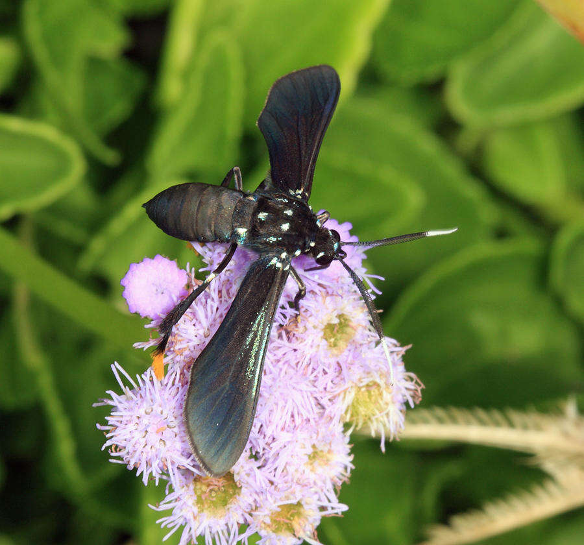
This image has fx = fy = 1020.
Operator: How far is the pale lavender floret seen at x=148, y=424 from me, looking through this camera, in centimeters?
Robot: The depth is 7.8 centimetres.
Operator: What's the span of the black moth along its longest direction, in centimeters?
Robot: Maybe 3.2 centimetres.
